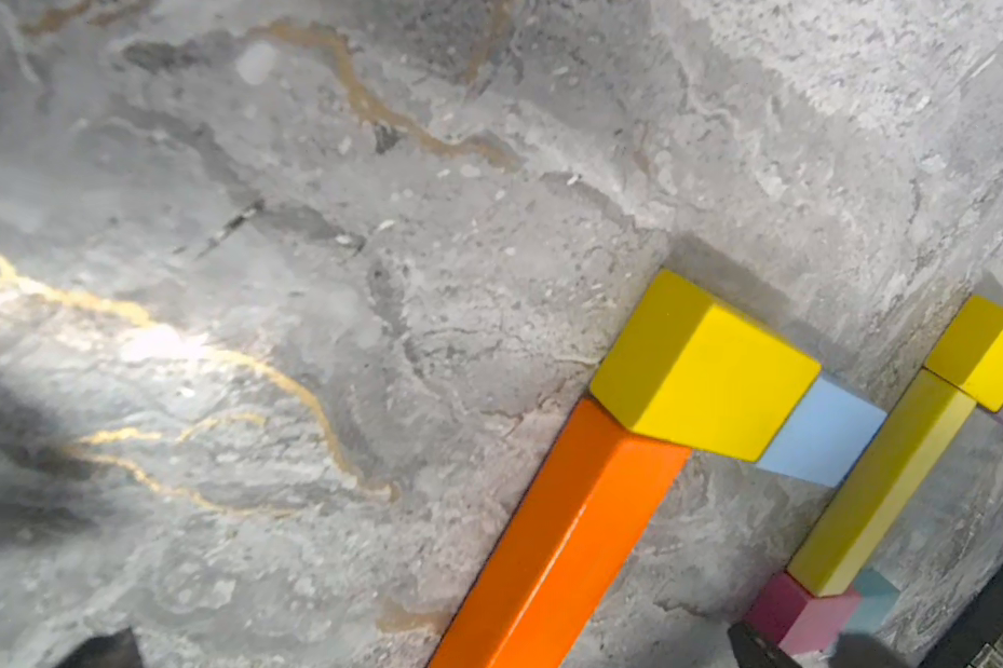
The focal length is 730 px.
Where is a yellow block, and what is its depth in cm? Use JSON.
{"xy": [705, 382], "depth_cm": 15.2}
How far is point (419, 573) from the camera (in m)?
0.154
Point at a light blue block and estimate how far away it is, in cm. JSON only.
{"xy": [835, 423], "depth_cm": 20.2}
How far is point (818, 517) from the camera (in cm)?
27.6
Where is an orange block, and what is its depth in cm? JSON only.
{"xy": [597, 490], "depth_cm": 15.1}
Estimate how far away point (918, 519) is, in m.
0.362
